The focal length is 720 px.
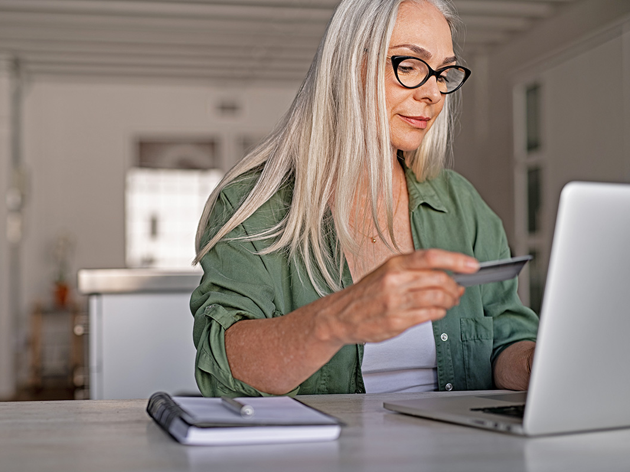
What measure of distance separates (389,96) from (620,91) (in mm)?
3222

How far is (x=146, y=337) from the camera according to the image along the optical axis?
8.40 feet

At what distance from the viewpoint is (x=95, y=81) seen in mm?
7349

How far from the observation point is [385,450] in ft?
2.52

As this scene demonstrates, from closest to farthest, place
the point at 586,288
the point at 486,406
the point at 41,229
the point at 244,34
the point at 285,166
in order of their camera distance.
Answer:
the point at 586,288 → the point at 486,406 → the point at 285,166 → the point at 244,34 → the point at 41,229

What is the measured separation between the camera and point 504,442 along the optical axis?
79 cm

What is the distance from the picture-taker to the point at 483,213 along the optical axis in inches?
64.5

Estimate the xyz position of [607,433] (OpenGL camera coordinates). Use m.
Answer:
(0.35, -0.23, -0.85)

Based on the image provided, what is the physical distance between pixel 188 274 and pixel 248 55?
4237 mm

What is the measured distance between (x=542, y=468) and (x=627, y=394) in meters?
0.21

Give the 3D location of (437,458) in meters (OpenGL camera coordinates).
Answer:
(0.13, -0.23, -0.73)

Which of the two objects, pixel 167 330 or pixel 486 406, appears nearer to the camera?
pixel 486 406

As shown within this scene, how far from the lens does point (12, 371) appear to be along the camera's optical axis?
21.5 ft

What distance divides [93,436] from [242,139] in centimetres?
691

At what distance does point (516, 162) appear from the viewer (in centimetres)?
528

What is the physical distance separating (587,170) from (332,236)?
3.51 m

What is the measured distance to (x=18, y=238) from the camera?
6827 millimetres

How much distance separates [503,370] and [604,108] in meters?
3.34

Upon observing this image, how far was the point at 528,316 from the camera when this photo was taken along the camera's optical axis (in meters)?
1.53

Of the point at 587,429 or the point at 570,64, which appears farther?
the point at 570,64

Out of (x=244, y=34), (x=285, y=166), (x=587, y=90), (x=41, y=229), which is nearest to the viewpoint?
(x=285, y=166)

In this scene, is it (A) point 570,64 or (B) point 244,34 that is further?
(B) point 244,34

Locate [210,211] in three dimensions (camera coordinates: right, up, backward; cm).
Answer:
(-21, 5, -145)
